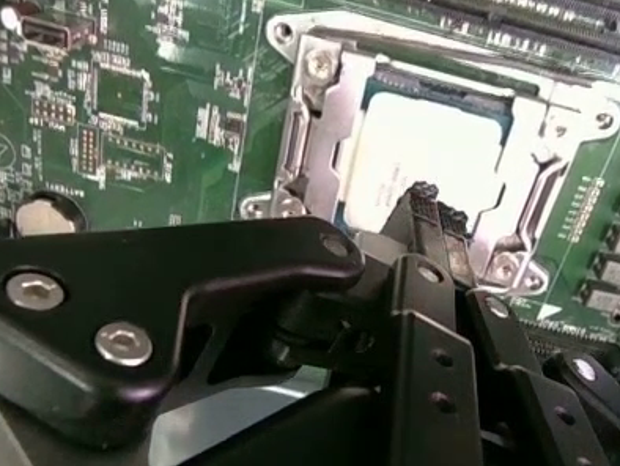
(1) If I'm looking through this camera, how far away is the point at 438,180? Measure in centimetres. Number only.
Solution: 18.2
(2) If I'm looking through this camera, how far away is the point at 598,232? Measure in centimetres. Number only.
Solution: 18.8
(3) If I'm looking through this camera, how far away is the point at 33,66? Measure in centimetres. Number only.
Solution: 19.8
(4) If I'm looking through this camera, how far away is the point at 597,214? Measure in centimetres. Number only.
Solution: 18.5
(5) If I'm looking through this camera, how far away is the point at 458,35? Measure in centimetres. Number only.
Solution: 16.9
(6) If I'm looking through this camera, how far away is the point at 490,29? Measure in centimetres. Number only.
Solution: 16.7
